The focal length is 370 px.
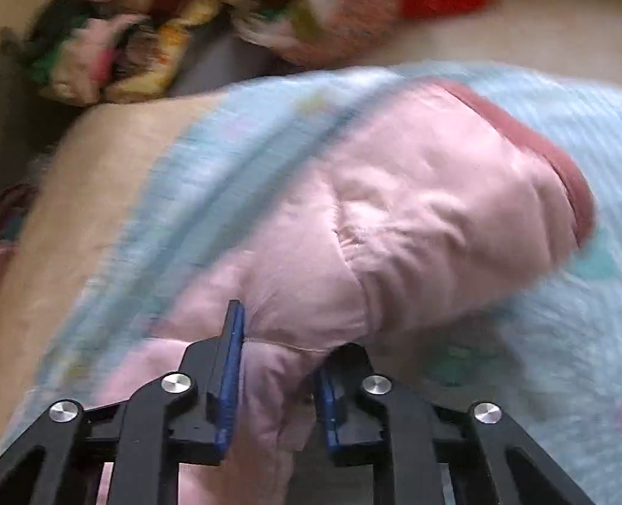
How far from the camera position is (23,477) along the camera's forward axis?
0.048m

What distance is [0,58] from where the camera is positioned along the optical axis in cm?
106.5

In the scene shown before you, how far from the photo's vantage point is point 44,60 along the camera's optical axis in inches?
37.75

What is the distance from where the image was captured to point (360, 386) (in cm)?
8.5

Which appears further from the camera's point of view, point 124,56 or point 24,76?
point 24,76

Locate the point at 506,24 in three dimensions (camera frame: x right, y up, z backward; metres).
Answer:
(0.535, 0.576, -0.736)

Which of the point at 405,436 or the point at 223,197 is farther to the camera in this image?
the point at 223,197

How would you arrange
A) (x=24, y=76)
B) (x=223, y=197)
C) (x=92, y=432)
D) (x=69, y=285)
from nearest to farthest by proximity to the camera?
(x=92, y=432) < (x=223, y=197) < (x=69, y=285) < (x=24, y=76)

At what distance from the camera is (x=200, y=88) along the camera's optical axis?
43.68 inches

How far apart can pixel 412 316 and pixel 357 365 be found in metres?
0.020

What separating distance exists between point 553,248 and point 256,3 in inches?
45.85

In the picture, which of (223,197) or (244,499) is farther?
(223,197)

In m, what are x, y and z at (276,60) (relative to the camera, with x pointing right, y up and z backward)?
(-0.114, 0.678, -1.180)

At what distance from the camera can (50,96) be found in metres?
1.212

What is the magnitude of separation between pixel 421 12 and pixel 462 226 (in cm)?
113.7

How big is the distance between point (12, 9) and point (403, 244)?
221.5 cm

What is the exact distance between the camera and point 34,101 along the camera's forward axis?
122.2 centimetres

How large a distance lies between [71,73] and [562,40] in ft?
4.941

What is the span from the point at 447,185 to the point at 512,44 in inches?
35.67

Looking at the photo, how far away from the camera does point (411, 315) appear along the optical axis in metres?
0.099

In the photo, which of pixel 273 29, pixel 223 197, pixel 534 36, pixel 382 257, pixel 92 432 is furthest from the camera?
pixel 273 29

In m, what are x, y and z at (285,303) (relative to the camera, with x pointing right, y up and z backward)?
(-0.007, -0.014, -0.100)

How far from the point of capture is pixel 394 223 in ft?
0.315
